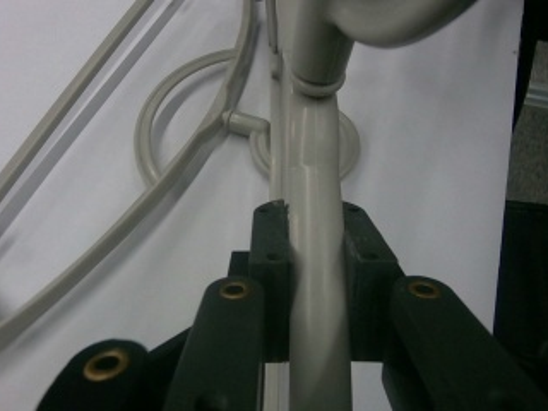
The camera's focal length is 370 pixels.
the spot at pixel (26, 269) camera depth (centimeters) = 19
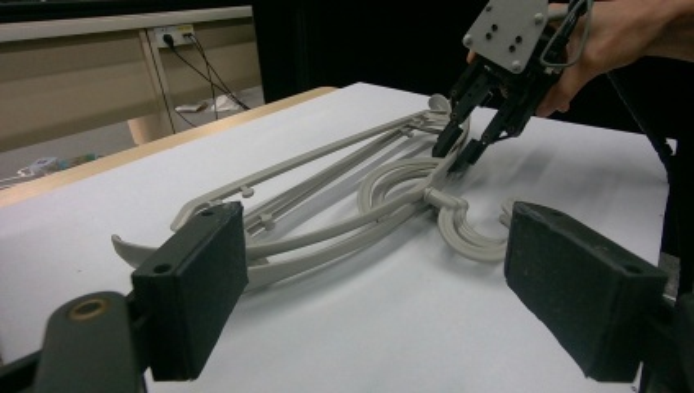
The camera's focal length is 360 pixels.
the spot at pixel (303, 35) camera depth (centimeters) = 137
